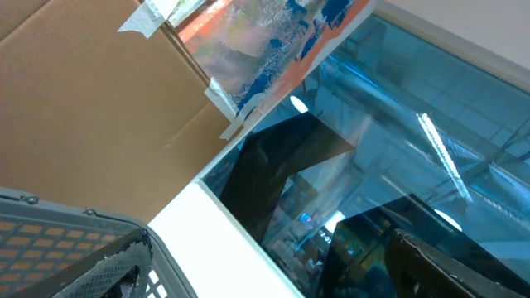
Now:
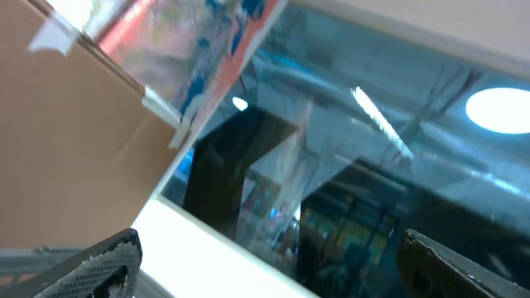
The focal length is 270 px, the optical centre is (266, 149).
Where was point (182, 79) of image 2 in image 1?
[247, 75]
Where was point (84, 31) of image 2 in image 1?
[168, 19]
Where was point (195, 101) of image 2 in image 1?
[255, 98]
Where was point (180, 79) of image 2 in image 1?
[245, 75]
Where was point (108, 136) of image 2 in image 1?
[169, 118]
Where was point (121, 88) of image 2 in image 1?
[189, 76]
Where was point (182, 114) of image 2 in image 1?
[239, 109]
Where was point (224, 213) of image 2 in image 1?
[257, 210]
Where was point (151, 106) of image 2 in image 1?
[212, 97]
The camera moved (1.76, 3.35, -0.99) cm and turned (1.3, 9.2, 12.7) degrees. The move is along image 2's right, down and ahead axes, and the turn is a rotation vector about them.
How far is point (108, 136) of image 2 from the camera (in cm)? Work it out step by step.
In image 1: (169, 118)
Lens distortion: small
Without the rotation = (169, 118) rotated by (-1.3, -9.2, -12.7) degrees = (113, 151)
Shift in y = 151 − 136 = 15 px
Pixels from centre = 151 − 149 = 2 px
Depth = (focal length × move down − pixels from centre × move ahead) ÷ shift = (270 × 3.35 − 2 × (-0.99)) ÷ 15 = (904.5 − (-1.98)) ÷ 15 = 906.48 ÷ 15 = 60.4 cm
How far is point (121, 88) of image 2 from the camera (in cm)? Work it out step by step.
In image 1: (189, 76)
Lens distortion: small
Without the rotation = (189, 76) rotated by (-1.3, -9.2, -12.7) degrees = (126, 103)
Shift in y = 103 − 88 = 15 px
Pixels from centre = 103 − 149 = -46 px
Depth = (focal length × move down − pixels from centre × move ahead) ÷ shift = (270 × 3.35 − (-46) × (-0.99)) ÷ 15 = (904.5 − 45.54) ÷ 15 = 858.96 ÷ 15 = 57.3 cm
